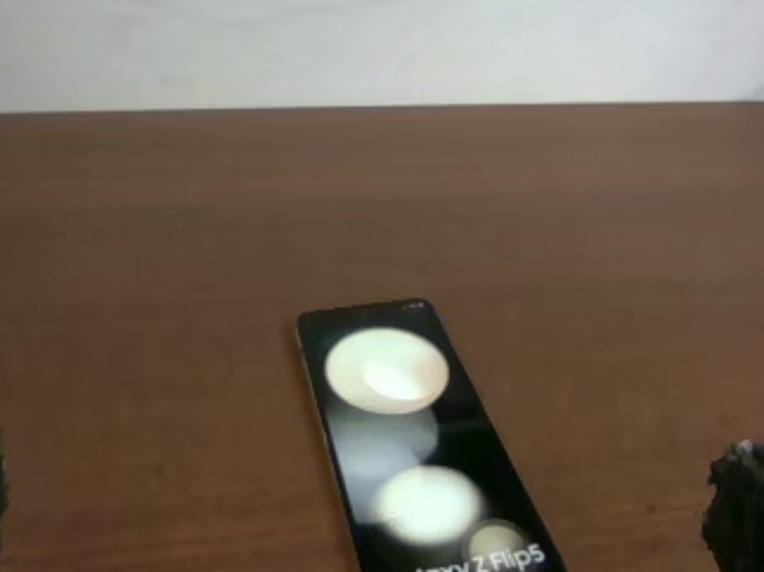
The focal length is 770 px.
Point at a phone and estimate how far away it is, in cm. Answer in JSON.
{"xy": [457, 559], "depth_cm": 27.3}
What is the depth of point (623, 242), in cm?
46.4
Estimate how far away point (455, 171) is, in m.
0.534
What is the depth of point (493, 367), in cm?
36.2
